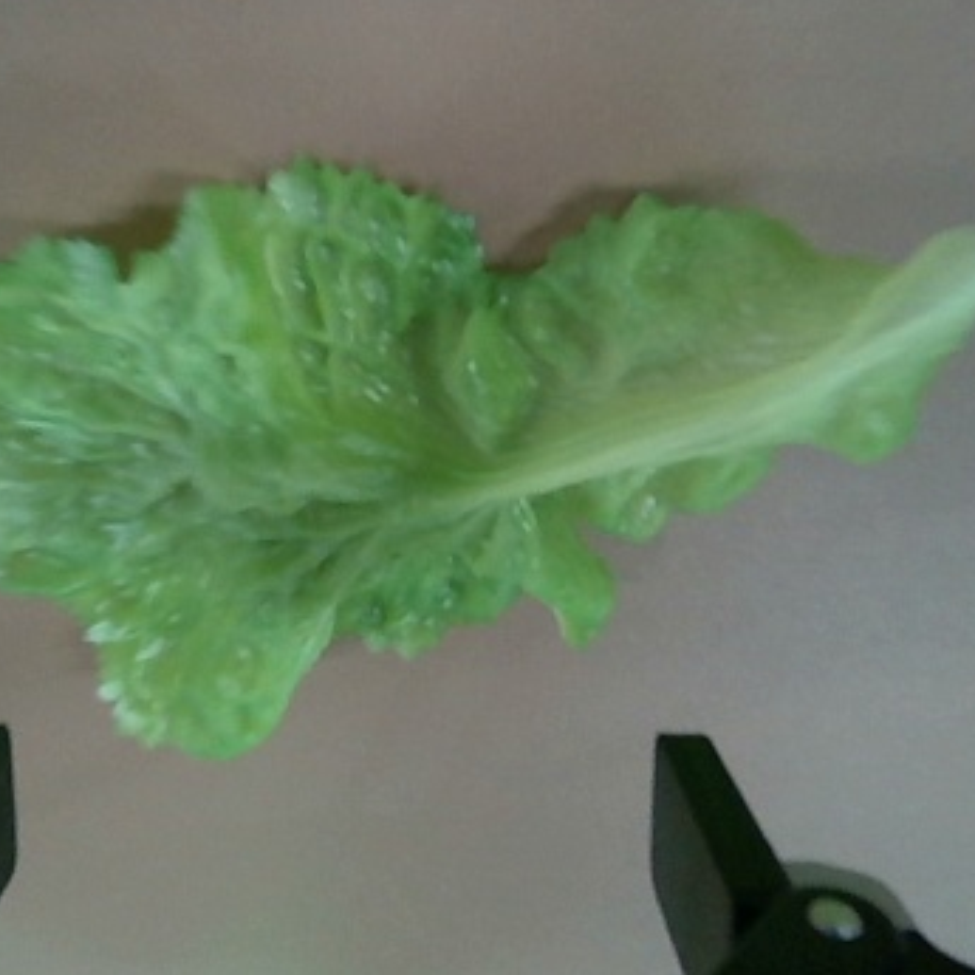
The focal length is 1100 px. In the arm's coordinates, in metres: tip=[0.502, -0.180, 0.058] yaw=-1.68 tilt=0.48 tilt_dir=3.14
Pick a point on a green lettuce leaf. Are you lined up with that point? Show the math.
Green lettuce leaf: pixel (298, 436)
Going straight down, the gripper lands at: (339, 560)
Offset right in the image ≈ -0.006 m
Offset up in the image ≈ 0.028 m
Image right, in the arm's axes = (cos(yaw), sin(yaw)) = (cos(-1.68), sin(-1.68)) = (-0.109, -0.994)
Image up, in the arm's axes = (-sin(yaw), cos(yaw)) = (0.994, -0.109)
Move = offset right × image right + offset up × image up = -0.006 × (-0.109, -0.994) + 0.028 × (0.994, -0.109) = (0.028, 0.003) m
New position = tip + move = (0.502, -0.180) + (0.028, 0.003) = (0.530, -0.177) m
Distance to move = √(0.028² + 0.003²) = 0.028 m
Lined up (within 0.02 m)? 0.028 ≥ 0.02, so no
